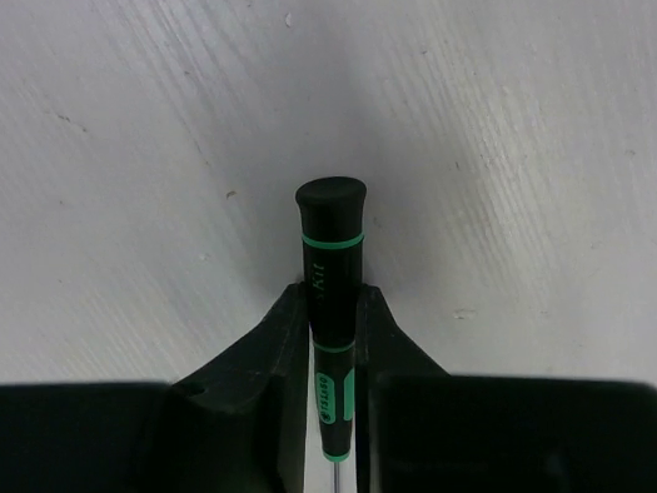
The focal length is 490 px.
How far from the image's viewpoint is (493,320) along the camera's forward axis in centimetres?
15.4

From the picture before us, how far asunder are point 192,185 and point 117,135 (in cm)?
2.3

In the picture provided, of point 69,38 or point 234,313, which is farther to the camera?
point 234,313

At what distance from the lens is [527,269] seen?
0.147m

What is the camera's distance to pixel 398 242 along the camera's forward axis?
143 mm

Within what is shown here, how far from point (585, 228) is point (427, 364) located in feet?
0.281

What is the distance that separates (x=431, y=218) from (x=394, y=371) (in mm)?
67

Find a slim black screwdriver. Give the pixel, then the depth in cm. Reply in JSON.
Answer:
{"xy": [331, 230], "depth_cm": 12.5}

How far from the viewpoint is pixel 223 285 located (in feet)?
0.492

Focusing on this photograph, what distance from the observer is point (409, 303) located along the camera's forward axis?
152 mm

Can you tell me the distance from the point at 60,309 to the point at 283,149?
0.284 ft

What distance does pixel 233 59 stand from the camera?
0.123 m

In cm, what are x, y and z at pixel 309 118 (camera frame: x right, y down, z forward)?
(-0.5, -3.4, 12.9)

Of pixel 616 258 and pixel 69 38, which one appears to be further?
pixel 616 258

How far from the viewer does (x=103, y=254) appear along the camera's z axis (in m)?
0.146

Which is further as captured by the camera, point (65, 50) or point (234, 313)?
point (234, 313)

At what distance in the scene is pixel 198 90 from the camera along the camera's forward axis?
0.126 meters

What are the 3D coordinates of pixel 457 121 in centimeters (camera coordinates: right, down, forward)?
(3.4, -3.3, 12.9)
